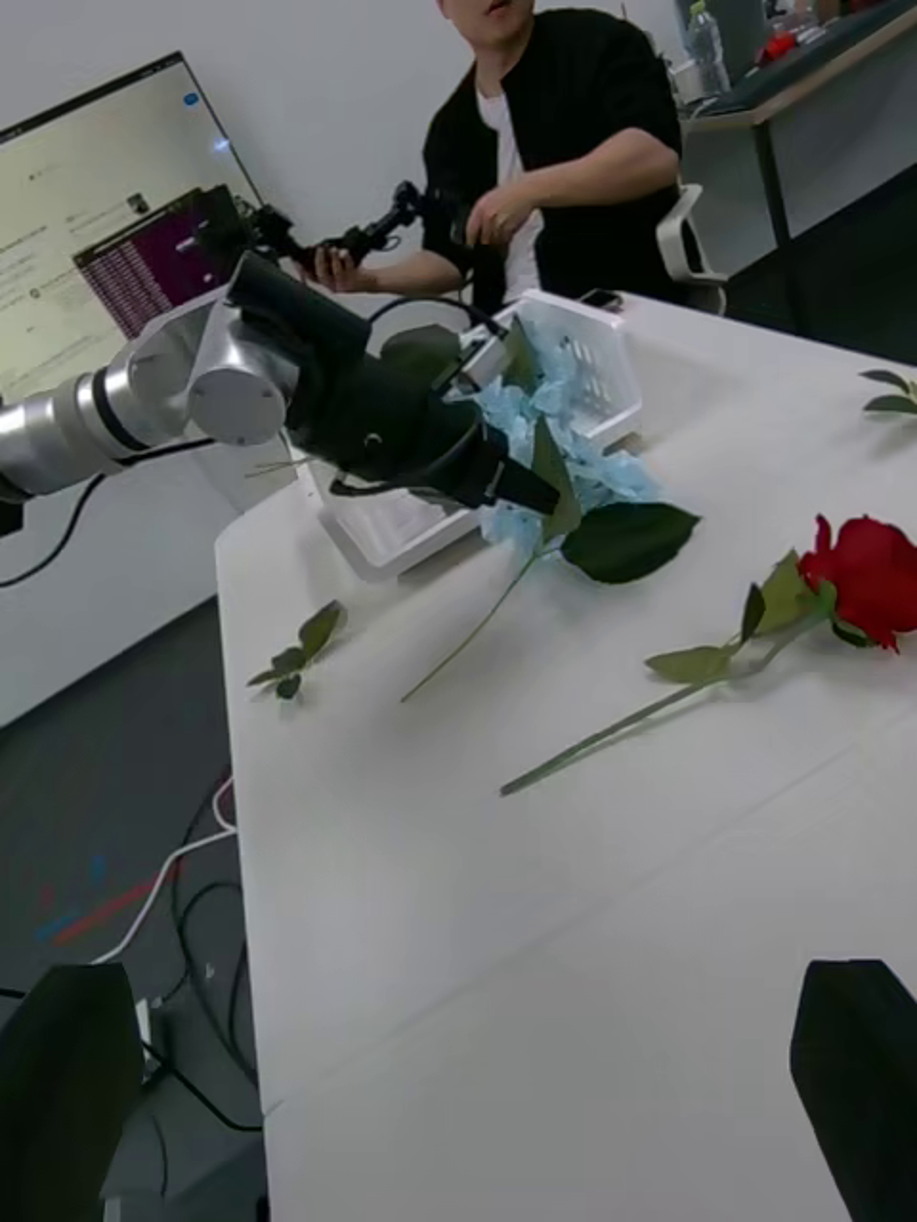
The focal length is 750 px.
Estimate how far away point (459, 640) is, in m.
0.69
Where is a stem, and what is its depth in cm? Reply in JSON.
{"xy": [530, 562], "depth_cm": 70.7}
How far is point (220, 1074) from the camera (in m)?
1.34
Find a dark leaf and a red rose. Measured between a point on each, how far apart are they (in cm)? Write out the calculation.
Dark leaf: pixel (612, 545), depth ≈ 64.1 cm
Red rose: pixel (874, 575), depth ≈ 44.2 cm
Offset in the image plane ≈ 11.8 cm
Depth offset = 64.1 - 44.2 = 19.9 cm
Distance = √(offset in the image plane² + depth offset²) = √(11.8² + 19.9²) = 23.1 cm
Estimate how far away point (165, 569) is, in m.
2.63
